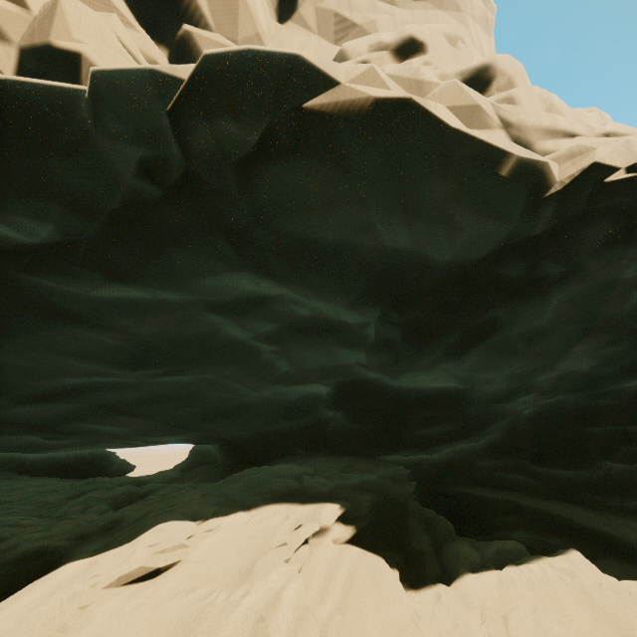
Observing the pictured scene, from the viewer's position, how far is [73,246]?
14.3 feet

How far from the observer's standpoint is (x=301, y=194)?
4.42m

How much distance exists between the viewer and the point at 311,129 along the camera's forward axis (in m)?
3.87

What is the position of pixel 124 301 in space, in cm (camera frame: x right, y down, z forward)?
(-316, -28, 520)

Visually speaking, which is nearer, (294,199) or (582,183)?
(294,199)

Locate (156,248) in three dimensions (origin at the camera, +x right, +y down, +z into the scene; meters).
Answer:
(-2.24, -0.97, 4.42)

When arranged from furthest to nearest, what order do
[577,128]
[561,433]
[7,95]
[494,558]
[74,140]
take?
[561,433], [494,558], [577,128], [74,140], [7,95]

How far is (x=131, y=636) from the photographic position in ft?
11.3

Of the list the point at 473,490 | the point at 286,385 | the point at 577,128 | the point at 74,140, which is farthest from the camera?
the point at 473,490

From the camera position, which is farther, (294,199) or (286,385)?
(286,385)

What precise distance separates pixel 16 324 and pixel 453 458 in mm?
14374

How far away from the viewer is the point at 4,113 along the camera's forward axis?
11.2 feet

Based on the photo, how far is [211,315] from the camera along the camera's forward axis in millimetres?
5965

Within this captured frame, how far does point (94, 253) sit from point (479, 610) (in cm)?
802

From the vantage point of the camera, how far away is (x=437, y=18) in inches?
712

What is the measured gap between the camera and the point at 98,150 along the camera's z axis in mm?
3943

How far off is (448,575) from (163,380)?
23.8 feet

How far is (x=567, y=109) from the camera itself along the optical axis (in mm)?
6352

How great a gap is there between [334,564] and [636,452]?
423 inches

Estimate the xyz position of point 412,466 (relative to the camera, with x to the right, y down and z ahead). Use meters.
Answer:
(3.99, 6.27, 13.51)

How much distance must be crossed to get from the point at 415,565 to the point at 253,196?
23.7 feet

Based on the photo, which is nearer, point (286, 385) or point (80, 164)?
point (80, 164)

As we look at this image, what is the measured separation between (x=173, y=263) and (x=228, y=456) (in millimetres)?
9525
